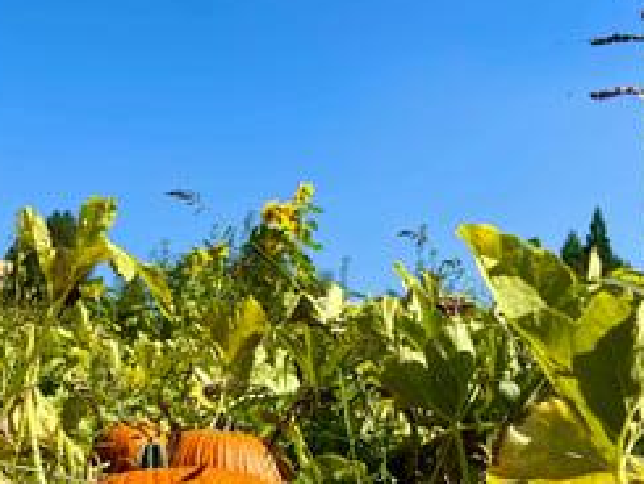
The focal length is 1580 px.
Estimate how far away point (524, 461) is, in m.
1.365
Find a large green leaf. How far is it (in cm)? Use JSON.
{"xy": [584, 335], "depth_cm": 125.9}
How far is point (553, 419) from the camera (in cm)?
136.9
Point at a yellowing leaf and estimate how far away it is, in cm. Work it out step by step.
Pixel: (553, 456)
Edge pixels: (500, 437), (613, 477)
Span in pixels = sqrt((613 - 500)^2 + (477 - 437)^2) = 120 px
Physical span: about 10.4 cm
Distance from the camera = focal length * physical span / span in pixels = 1580 * 10.4 / 120 = 136.9 cm
